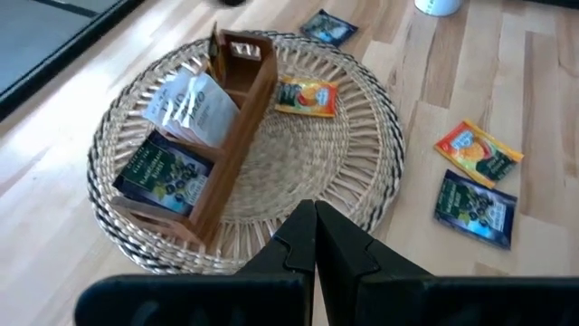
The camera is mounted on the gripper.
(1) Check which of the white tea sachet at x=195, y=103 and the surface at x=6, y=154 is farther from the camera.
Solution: surface at x=6, y=154
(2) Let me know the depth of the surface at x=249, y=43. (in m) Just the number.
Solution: 0.357
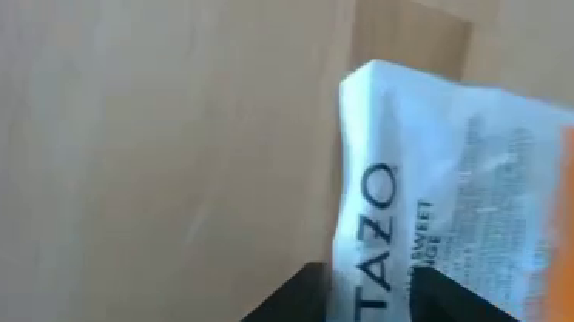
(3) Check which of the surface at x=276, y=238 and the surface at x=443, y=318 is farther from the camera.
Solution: surface at x=276, y=238
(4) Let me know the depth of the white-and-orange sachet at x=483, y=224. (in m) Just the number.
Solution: 0.111
